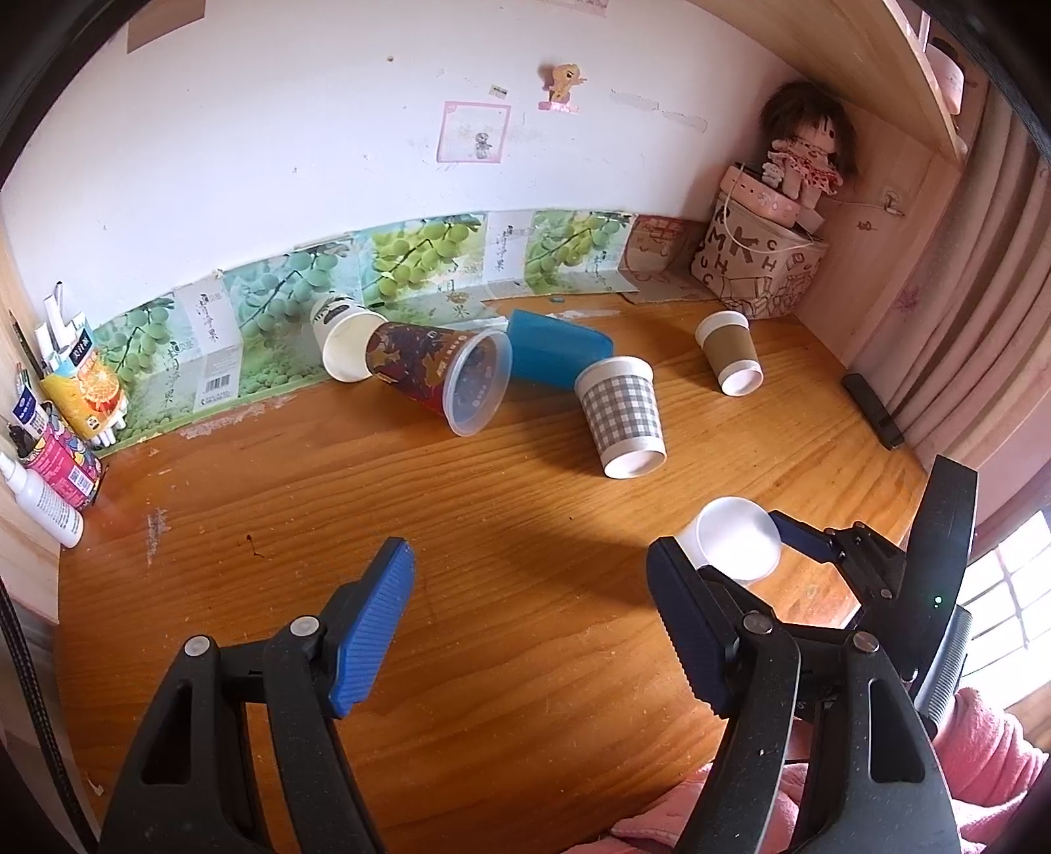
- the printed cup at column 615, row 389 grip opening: 58 mm
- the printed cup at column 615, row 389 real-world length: 100 mm
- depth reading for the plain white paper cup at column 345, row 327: 320 mm
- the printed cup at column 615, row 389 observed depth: 319 mm
